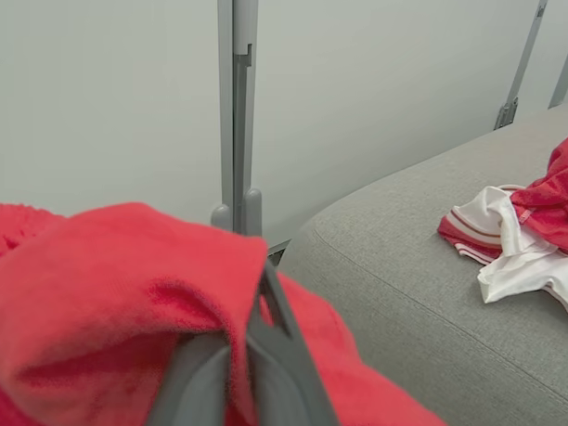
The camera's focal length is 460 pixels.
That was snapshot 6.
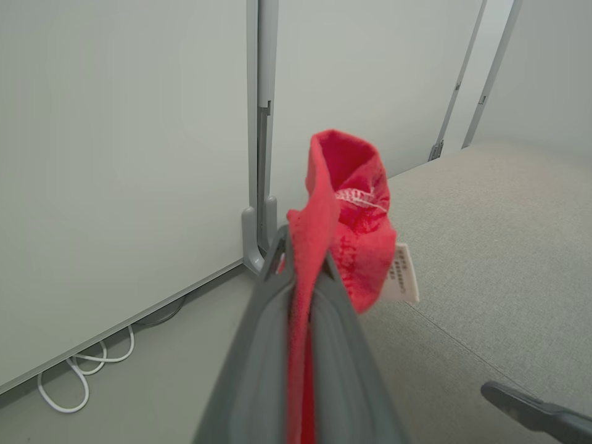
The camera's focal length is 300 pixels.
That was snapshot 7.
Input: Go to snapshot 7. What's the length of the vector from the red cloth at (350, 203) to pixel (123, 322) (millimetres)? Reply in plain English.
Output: Just about 733 mm.
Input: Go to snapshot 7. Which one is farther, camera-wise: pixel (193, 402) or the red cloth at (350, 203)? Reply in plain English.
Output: Pixel (193, 402) is farther.
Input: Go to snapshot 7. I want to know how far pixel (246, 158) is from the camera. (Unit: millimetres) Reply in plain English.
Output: Looks like 707 mm.
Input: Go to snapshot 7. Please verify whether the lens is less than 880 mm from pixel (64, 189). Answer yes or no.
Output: yes
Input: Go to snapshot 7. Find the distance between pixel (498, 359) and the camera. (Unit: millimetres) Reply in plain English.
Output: The camera is 352 mm from pixel (498, 359).
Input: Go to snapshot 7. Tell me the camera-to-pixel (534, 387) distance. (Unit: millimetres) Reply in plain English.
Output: Maybe 326 mm.
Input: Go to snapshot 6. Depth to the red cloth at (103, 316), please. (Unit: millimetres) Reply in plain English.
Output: I'd say 78 mm.
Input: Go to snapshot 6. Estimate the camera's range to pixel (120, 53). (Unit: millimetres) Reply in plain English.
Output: Around 558 mm.
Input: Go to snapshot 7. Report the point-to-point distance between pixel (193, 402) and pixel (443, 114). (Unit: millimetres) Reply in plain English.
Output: I'd say 1410 mm.
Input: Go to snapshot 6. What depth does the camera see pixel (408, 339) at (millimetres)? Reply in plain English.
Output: It's roughly 463 mm from the lens.
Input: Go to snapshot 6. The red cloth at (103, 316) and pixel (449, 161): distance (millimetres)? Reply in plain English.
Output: About 712 mm apart.
